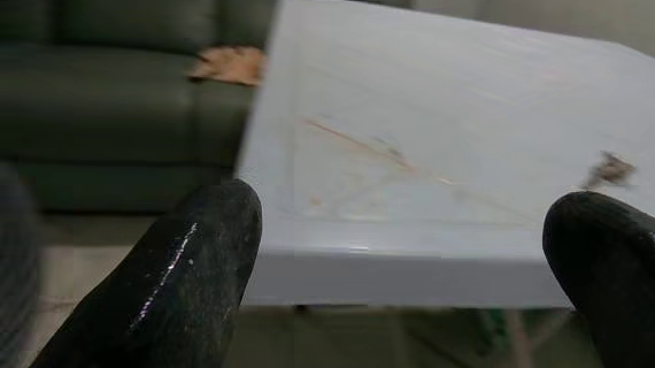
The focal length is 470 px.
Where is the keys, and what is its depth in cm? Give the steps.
Pixel: (609, 170)
Edge pixels: (593, 167), (622, 186)
Apparent size = sqrt((622 - 593)^2 + (186 - 167)^2) = 35 px
Real size ≈ 2.7 cm
Depth = focal length * real size / apparent size = 470 * 2.7 / 35 = 36.3 cm
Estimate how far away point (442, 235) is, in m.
0.279
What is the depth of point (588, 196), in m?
0.097
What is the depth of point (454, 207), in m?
0.309
